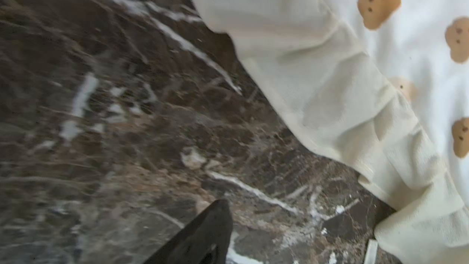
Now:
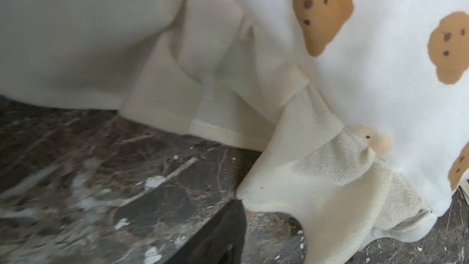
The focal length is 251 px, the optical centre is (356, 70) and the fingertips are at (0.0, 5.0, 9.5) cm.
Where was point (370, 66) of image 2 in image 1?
out of view
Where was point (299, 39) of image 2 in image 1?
[450, 145]
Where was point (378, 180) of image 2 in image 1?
out of view
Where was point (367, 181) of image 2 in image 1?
out of view
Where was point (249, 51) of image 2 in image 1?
[413, 143]
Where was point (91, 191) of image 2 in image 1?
[316, 205]
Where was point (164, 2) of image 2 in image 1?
[376, 105]
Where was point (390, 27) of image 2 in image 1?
out of view
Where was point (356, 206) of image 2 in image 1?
out of view
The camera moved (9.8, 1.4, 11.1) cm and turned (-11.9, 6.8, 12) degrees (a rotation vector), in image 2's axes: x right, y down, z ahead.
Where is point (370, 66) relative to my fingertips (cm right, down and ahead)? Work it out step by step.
Same point in image 1: out of view, so can't triangulate
Depth ≈ 14.4 cm
Right of the camera = (x - centre x) · depth / focal length = (370 - 356) · 14.4 / 251 = 0.8 cm
Down from the camera = (y - centre y) · depth / focal length = (66 - 70) · 14.4 / 251 = -0.2 cm
From the fingertips = (right, down, depth) - fingertips = (0.8, -0.2, 14.4) - (0.0, 5.0, 9.5) = (0.8, -5.2, 4.9) cm
Between the fingers? no
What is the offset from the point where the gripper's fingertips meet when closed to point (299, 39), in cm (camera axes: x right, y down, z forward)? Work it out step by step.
Same point in image 1: (450, 145)
Lens distortion: small
Corrected for the turn = (450, 145) rotated by (11.9, -6.8, -12) degrees = (422, 73)
Parallax in x = 422 - 299 = 123 px
Pixels from centre = 422 - 356 = 66 px
Depth = (focal length · move right - pixels from centre · move ahead) / parallax = (251 · 9.8 - 66 · 11.1) / 123 = (2459.8 - 732.6) / 123 = 1727.2 / 123 = 14.0 cm
Right of the camera = (x - centre x) · depth / focal length = (299 - 356) · 14.0 / 251 = -3.2 cm
Down from the camera = (y - centre y) · depth / focal length = (39 - 70) · 14.0 / 251 = -1.7 cm
From the fingertips = (right, down, depth) - fingertips = (-3.2, -1.7, 14.0) - (0.0, 5.0, 9.5) = (-3.2, -6.7, 4.5) cm
Between the fingers? no
